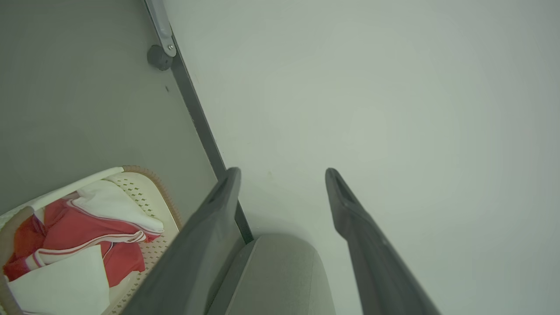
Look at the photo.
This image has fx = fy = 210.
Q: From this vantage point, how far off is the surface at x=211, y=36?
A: 54.3 centimetres.
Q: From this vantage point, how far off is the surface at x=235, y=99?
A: 60.3 centimetres.
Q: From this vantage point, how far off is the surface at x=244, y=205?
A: 73.9 centimetres.
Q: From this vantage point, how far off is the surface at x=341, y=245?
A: 70.4 centimetres.
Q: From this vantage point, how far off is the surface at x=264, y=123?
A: 61.1 centimetres.
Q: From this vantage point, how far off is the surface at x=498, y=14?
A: 35.2 centimetres.
